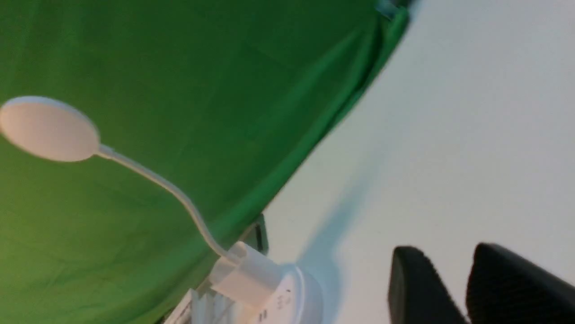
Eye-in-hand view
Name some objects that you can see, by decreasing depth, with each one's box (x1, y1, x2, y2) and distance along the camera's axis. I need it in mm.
- green cloth curtain: [0, 0, 407, 324]; 639 mm
- white plastic object: [209, 242, 282, 309]; 463 mm
- white plastic object: [248, 265, 323, 324]; 428 mm
- white plastic object: [0, 96, 100, 162]; 383 mm
- white desk lamp: [0, 96, 323, 324]; 382 mm

